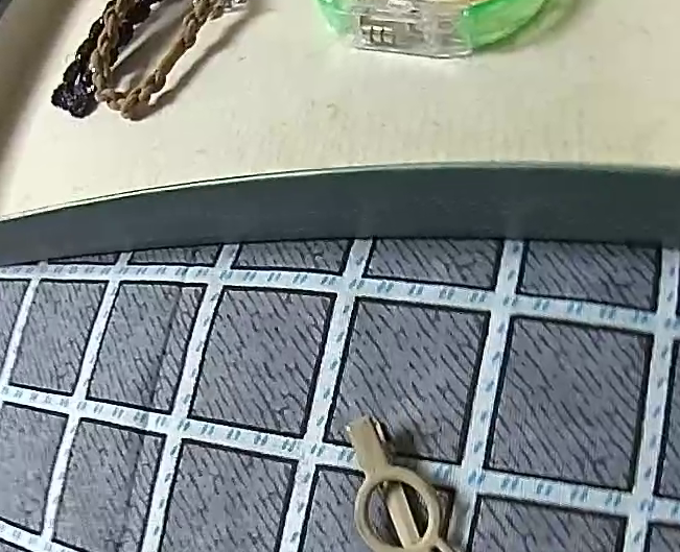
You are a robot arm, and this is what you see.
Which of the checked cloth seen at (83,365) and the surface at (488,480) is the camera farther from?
The checked cloth seen at (83,365) is more distant.

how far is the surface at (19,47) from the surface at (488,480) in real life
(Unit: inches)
10.9 inches or so.

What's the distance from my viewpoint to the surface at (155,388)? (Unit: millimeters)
174 millimeters, roughly.

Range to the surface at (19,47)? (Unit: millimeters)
The depth is 265 millimeters.

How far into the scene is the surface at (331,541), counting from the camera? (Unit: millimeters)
140 millimeters.

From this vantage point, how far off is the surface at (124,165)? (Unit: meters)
Roughly 0.211 meters from the viewpoint.

